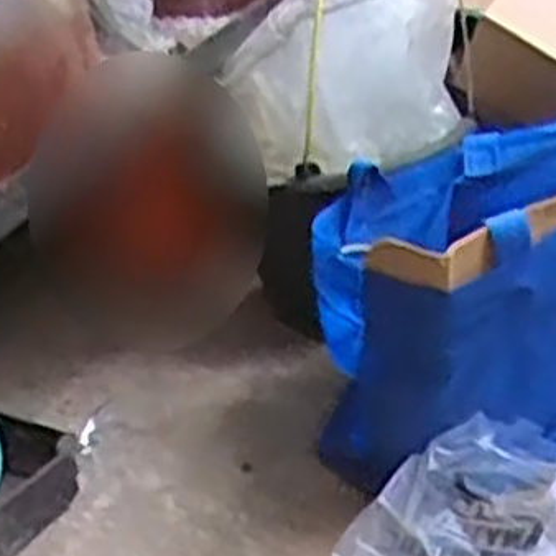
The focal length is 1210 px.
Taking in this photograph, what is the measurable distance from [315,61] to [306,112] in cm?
4.5

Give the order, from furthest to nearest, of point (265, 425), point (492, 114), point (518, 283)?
point (492, 114)
point (265, 425)
point (518, 283)

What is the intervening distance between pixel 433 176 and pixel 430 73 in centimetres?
11.4

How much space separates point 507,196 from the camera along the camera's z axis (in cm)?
101.6

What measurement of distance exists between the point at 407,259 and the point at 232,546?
289 millimetres

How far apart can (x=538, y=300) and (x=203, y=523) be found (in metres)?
0.336

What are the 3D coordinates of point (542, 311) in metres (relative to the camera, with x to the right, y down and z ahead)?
(0.198, 0.025, 0.898)

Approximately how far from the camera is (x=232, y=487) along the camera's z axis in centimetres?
103.8

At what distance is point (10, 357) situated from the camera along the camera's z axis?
1.233 metres

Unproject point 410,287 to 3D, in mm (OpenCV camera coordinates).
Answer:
(95, 6, 869)

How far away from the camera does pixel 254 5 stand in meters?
1.124

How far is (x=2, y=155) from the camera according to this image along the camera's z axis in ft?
2.655

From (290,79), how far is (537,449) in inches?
15.60

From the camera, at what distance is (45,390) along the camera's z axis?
1.235 metres

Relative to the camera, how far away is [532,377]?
91.8 cm

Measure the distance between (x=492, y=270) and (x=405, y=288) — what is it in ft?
0.212

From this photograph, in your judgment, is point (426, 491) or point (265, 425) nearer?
point (426, 491)

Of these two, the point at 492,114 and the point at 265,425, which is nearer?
the point at 265,425

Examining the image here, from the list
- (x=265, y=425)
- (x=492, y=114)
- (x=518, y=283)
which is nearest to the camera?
(x=518, y=283)

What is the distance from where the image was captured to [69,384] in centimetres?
122.0

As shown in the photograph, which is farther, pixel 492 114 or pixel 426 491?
pixel 492 114

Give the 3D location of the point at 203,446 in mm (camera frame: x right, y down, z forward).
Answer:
(-67, 152, 1095)

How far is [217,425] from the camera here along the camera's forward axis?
3.660 feet
